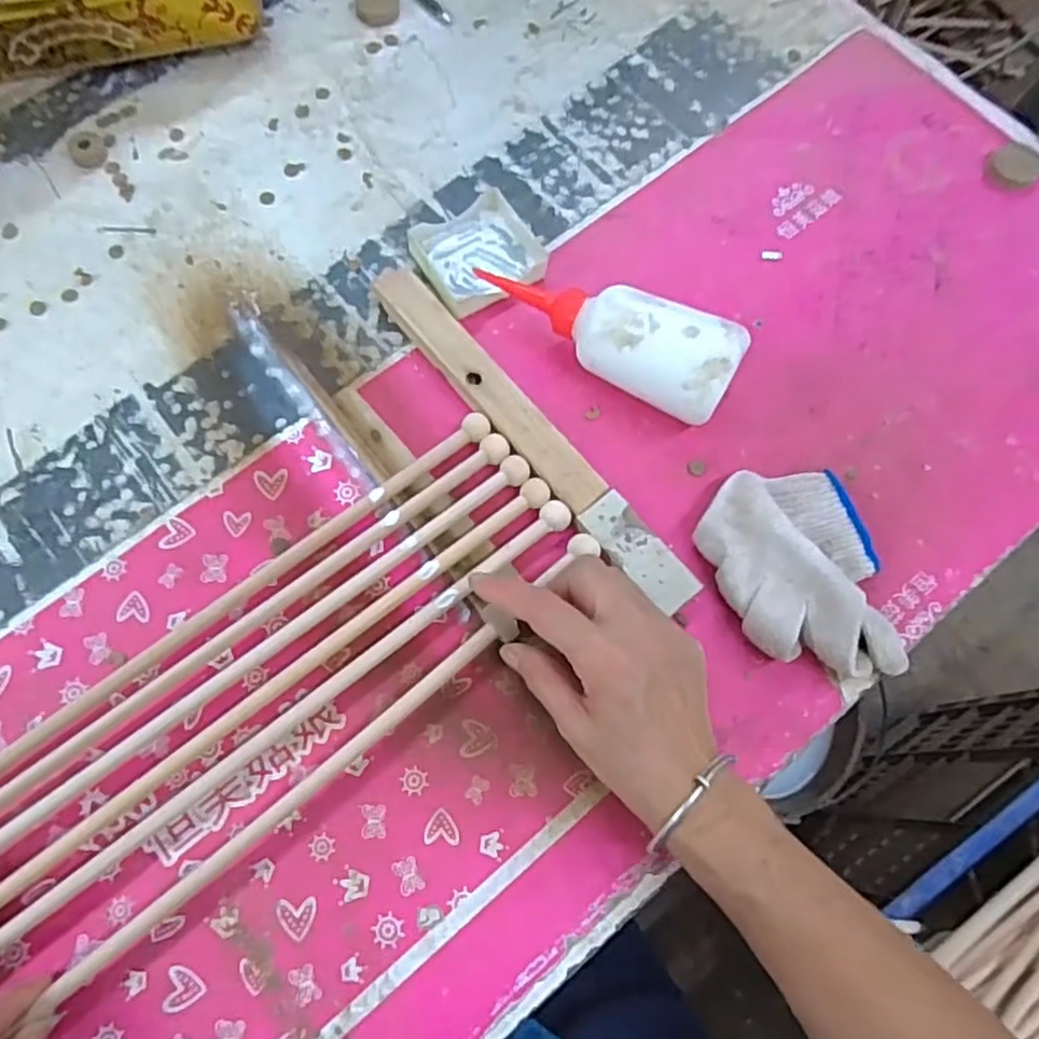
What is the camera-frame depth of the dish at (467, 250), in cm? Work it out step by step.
Edges: (425, 279), (529, 227)
Physical size parallel to the image plane ≈ 8.2 cm
Apparent size = √((529 − 425)² + (279 − 227)²) = 116 px
Focal length ≈ 690 px
Depth = focal length × physical size / apparent size = 690 × 8.2 / 116 = 48.8 cm
